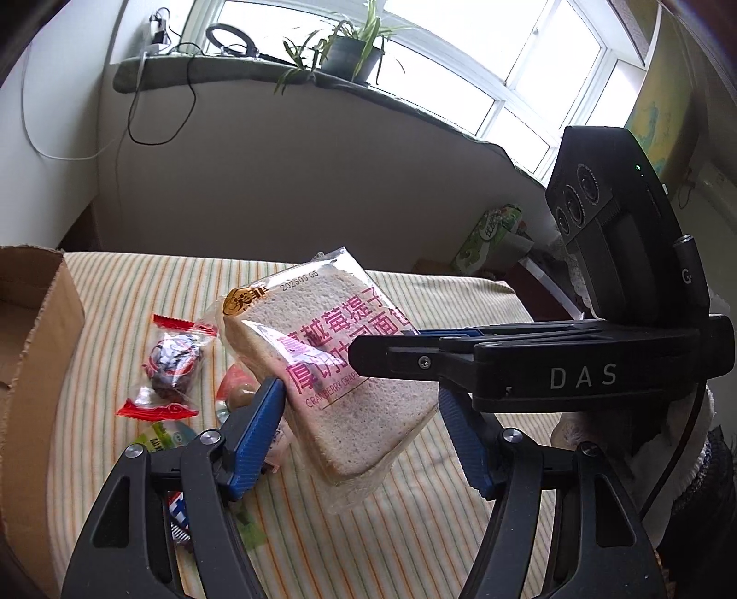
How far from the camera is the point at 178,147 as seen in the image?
16.80 inches

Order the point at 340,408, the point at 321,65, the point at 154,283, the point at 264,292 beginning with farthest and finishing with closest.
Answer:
the point at 321,65
the point at 154,283
the point at 264,292
the point at 340,408

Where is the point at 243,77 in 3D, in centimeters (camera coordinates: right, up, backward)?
(-23.1, 44.1, -37.7)

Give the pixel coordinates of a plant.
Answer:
(349, 50)

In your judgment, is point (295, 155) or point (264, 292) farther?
point (295, 155)

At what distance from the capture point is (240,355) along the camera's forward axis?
12.9 centimetres

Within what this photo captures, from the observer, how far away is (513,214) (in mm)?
784

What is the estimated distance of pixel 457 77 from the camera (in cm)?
107.8

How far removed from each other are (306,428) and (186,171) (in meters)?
0.61

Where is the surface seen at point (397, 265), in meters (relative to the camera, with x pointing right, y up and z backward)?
(0.110, 0.129, -0.898)

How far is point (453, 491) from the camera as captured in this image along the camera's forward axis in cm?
17.7

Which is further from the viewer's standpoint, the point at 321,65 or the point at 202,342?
the point at 321,65

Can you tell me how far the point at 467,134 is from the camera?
61.1 centimetres

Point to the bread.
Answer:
(346, 372)

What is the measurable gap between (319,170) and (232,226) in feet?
0.80

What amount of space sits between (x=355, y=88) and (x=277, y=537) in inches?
26.87

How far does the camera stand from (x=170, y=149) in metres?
0.42

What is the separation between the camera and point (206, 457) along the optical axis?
0.06 meters

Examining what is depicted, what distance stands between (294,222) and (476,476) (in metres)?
0.68
